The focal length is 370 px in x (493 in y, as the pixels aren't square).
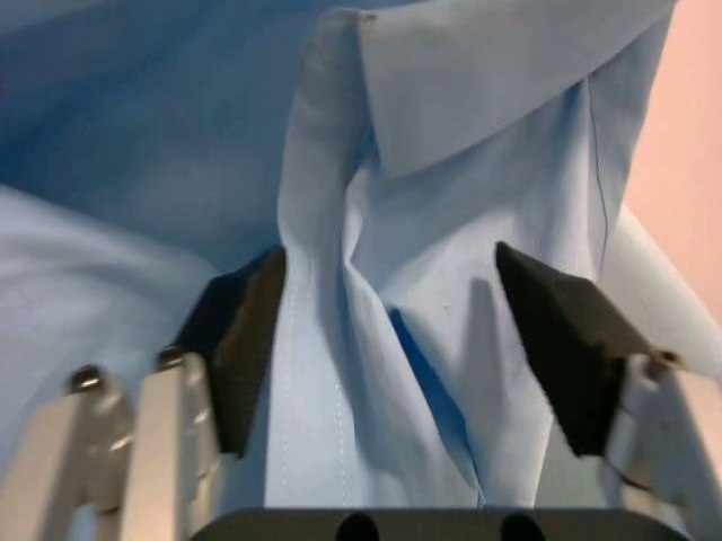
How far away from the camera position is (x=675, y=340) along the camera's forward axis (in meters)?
0.413

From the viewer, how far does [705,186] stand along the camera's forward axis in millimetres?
485

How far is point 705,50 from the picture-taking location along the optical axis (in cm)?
48.2

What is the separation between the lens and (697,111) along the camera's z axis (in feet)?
1.599

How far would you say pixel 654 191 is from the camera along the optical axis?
509 millimetres

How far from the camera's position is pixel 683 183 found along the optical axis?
495 millimetres

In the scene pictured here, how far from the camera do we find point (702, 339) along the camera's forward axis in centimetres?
42.8

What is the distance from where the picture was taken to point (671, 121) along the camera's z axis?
0.499 metres
